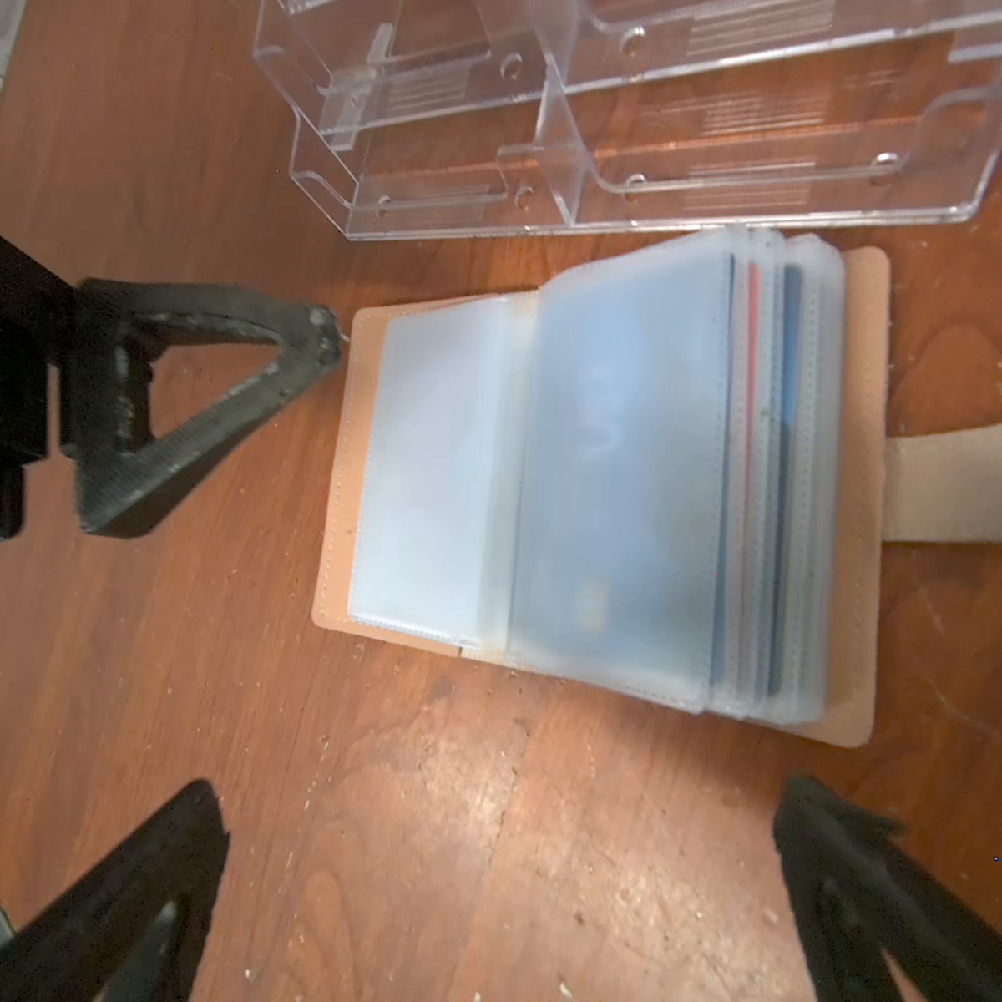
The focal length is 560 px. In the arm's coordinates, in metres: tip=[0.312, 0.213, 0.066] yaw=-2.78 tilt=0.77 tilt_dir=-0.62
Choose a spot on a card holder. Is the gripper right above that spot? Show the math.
Card holder: pixel (595, 486)
Going straight down, the gripper lands at: (615, 734)
Gap right in the picture: about 0.004 m
Gap up in the picture: about 0.056 m
Picture right, in the arm's axes = (cos(yaw), sin(yaw)) = (cos(-2.78), sin(-2.78)) = (-0.935, -0.354)
Picture up, in the arm's axes = (-sin(yaw), cos(yaw)) = (0.354, -0.935)
Move = gap right * picture right + gap up * picture up = 0.004 * (-0.935, -0.354) + 0.056 * (0.354, -0.935) = (0.016, -0.054) m
Goal = tip + move = (0.312, 0.213) + (0.016, -0.054) = (0.328, 0.159) m
Length of the move = sqrt(0.016^2 + (-0.054)^2) = 0.056 m
Lined up (within 0.02 m)? 0.056 >= 0.02, so no
